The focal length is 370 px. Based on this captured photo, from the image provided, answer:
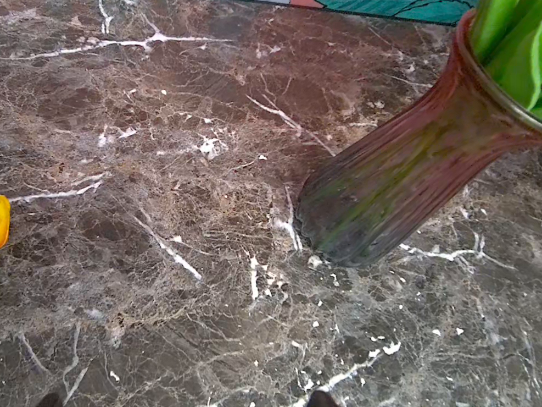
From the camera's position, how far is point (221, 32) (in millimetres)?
501

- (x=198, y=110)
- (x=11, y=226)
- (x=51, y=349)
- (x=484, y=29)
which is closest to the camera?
(x=484, y=29)

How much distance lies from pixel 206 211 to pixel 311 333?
14.8 cm

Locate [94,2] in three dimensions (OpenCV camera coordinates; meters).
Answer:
(-0.226, -0.243, 0.436)

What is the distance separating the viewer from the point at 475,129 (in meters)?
0.26

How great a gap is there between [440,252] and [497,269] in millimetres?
74

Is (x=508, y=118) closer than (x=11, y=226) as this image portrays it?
Yes

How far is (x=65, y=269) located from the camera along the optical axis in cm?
29.3

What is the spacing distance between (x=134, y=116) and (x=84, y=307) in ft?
0.66

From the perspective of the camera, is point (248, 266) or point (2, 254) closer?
point (2, 254)

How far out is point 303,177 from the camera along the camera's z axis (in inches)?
17.56

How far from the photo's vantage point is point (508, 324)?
0.47 m

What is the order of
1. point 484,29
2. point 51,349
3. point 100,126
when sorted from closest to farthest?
point 484,29
point 51,349
point 100,126

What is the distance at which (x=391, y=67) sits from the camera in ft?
1.99

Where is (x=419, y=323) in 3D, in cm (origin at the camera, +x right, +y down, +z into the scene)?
(14.3, 11.4, 42.2)

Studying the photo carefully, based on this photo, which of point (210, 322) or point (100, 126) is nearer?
point (210, 322)

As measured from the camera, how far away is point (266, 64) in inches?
19.97

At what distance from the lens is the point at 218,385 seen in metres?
0.31

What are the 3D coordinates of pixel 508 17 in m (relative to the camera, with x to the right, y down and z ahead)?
(0.118, -0.090, 0.224)

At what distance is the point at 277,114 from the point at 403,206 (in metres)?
0.20

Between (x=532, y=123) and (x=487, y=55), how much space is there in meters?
0.04

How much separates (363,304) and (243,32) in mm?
361

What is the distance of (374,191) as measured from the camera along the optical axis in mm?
328
